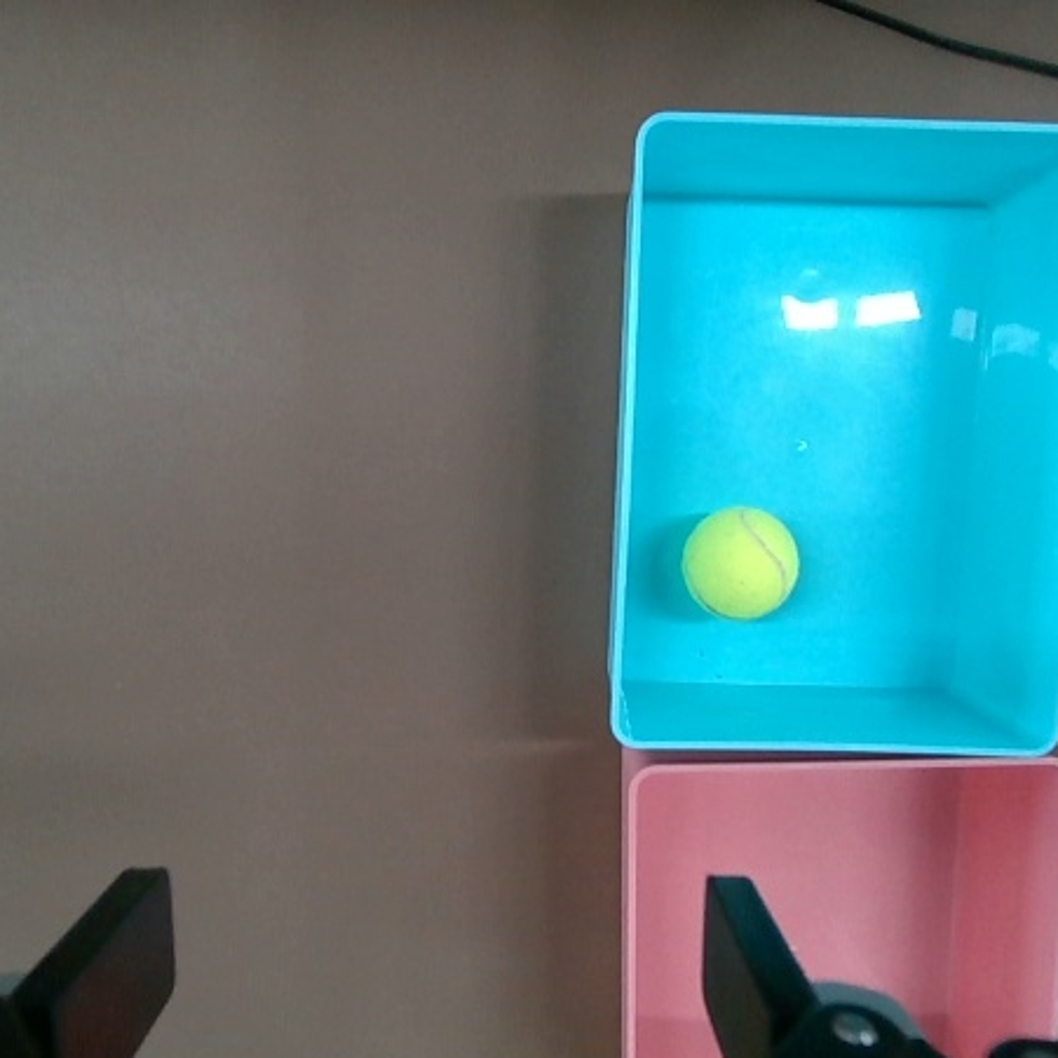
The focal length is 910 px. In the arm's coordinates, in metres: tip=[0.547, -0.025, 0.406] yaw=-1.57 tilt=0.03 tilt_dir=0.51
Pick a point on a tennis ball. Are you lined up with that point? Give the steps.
Tennis ball: pixel (742, 564)
Going straight down, the gripper lands at: (490, 600)
Error right in the image ≈ 0.141 m
Error up in the image ≈ 0.027 m
Image right, in the arm's axes = (cos(yaw), sin(yaw)) = (cos(-1.57), sin(-1.57)) = (0.001, -1.000)
Image up, in the arm's axes = (-sin(yaw), cos(yaw)) = (1.000, 0.001)
Move = error right · image right + error up · image up = 0.141 · (0.001, -1.000) + 0.027 · (1.000, 0.001) = (0.027, -0.141) m
New position = tip + move = (0.547, -0.025) + (0.027, -0.141) = (0.574, -0.166) m
Distance to move = √(0.027² + (-0.141)²) = 0.144 m
Lined up (within 0.02 m)? 0.144 ≥ 0.02, so no
